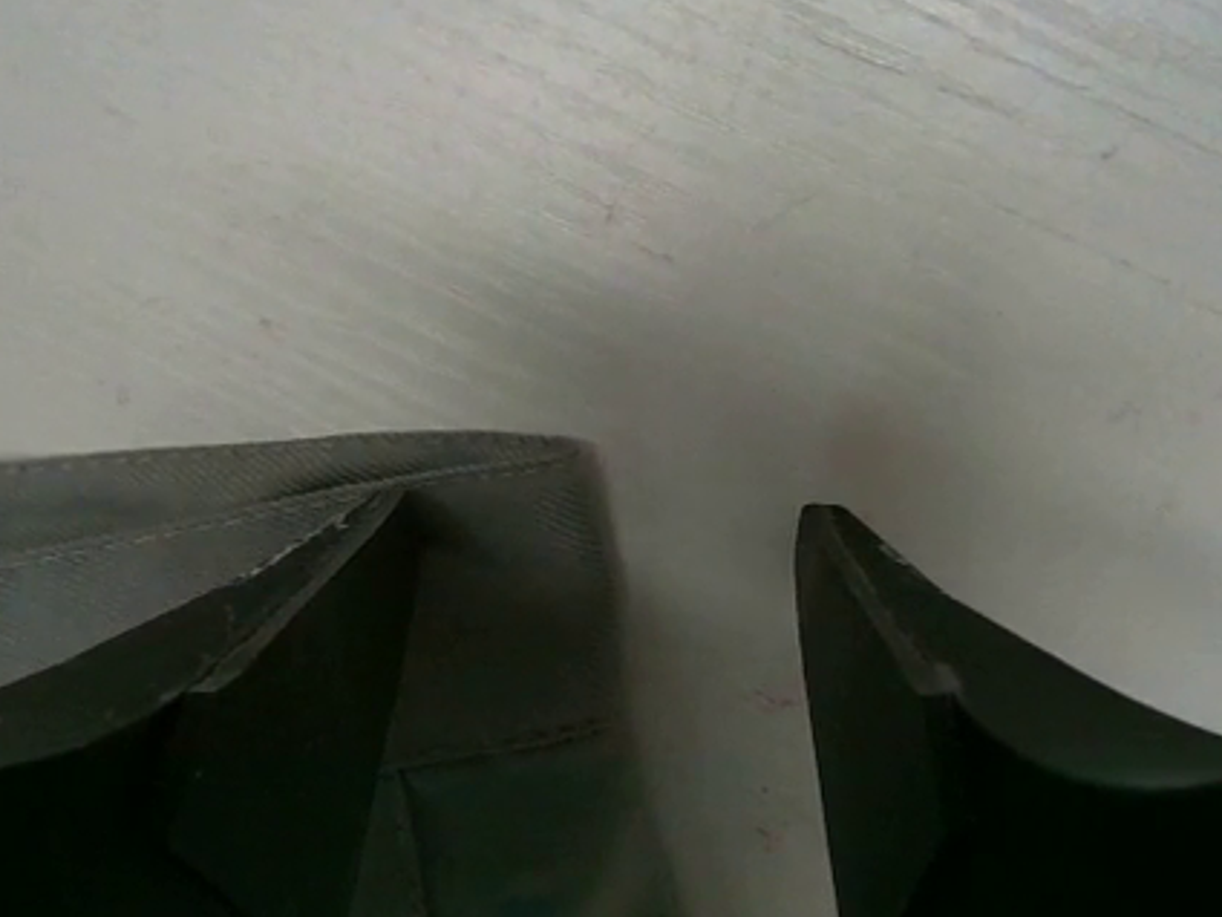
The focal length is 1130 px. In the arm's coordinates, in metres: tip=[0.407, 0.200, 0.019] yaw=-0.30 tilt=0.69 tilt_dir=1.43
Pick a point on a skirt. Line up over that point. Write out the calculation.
Skirt: pixel (73, 566)
Spot straight below the gripper: (608, 523)
Offset right in the image ≈ -0.078 m
Offset up in the image ≈ -0.011 m
Image right, in the arm's axes = (cos(yaw), sin(yaw)) = (cos(-0.30), sin(-0.30)) = (0.955, -0.296)
Image up, in the arm's axes = (-sin(yaw), cos(yaw)) = (0.296, 0.955)
Move = offset right * image right + offset up * image up = -0.078 * (0.955, -0.296) + (-0.011) * (0.296, 0.955) = (-0.078, 0.013) m
New position = tip + move = (0.407, 0.200) + (-0.078, 0.013) = (0.329, 0.213) m
Distance to move = sqrt((-0.078)^2 + 0.013^2) = 0.079 m
Already lined up (within 0.02 m)? 0.079 >= 0.02, so no
